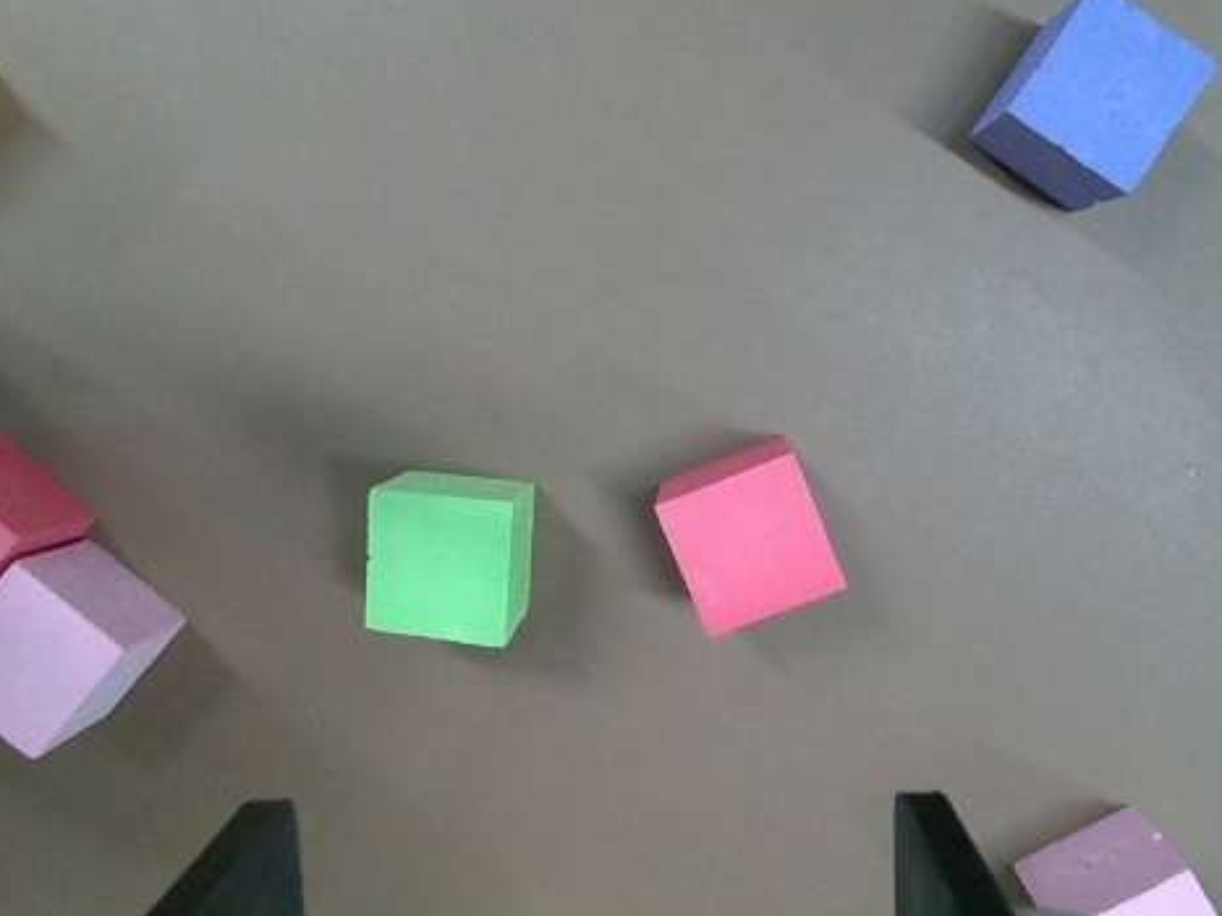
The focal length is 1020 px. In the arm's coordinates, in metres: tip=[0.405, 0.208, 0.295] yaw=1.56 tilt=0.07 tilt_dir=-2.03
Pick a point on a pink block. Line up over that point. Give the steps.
Pink block: at (739, 519)
Where the gripper would land: (669, 535)
Gap right in the image: about 0.027 m
Gap up in the image: about 0.006 m
Image right, in the arm's axes = (cos(yaw), sin(yaw)) = (cos(1.56), sin(1.56)) = (0.011, 1.000)
Image up, in the arm's axes = (-sin(yaw), cos(yaw)) = (-1.000, 0.011)
Move = gap right * image right + gap up * image up = 0.027 * (0.011, 1.000) + 0.006 * (-1.000, 0.011) = (-0.006, 0.027) m
Goal = tip + move = (0.405, 0.208) + (-0.006, 0.027) = (0.399, 0.235) m
Length of the move = sqrt((-0.006)^2 + 0.027^2) = 0.028 m
Already lined up (within 0.02 m)? 0.028 >= 0.02, so no
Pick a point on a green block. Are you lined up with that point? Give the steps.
Green block: at (446, 532)
Where the gripper would land: (669, 535)
Gap right in the image: about -0.090 m
Gap up in the image: about 0.002 m
Image right, in the arm's axes = (cos(yaw), sin(yaw)) = (cos(1.56), sin(1.56)) = (0.011, 1.000)
Image up, in the arm's axes = (-sin(yaw), cos(yaw)) = (-1.000, 0.011)
Move = gap right * image right + gap up * image up = -0.090 * (0.011, 1.000) + 0.002 * (-1.000, 0.011) = (-0.003, -0.090) m
Goal = tip + move = (0.405, 0.208) + (-0.003, -0.090) = (0.402, 0.118) m
Length of the move = sqrt((-0.003)^2 + (-0.090)^2) = 0.090 m
Lined up (within 0.02 m)? 0.090 >= 0.02, so no
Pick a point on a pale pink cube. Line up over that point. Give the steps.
Pale pink cube: at (1116, 872)
Where the gripper would land: (669, 535)
Gap right in the image: about 0.188 m
Gap up in the image: about -0.150 m
Image right, in the arm's axes = (cos(yaw), sin(yaw)) = (cos(1.56), sin(1.56)) = (0.011, 1.000)
Image up, in the arm's axes = (-sin(yaw), cos(yaw)) = (-1.000, 0.011)
Move = gap right * image right + gap up * image up = 0.188 * (0.011, 1.000) + (-0.150) * (-1.000, 0.011) = (0.152, 0.186) m
Goal = tip + move = (0.405, 0.208) + (0.152, 0.186) = (0.557, 0.394) m
Length of the move = sqrt(0.152^2 + 0.186^2) = 0.240 m
Already lined up (within 0.02 m)? 0.240 >= 0.02, so no
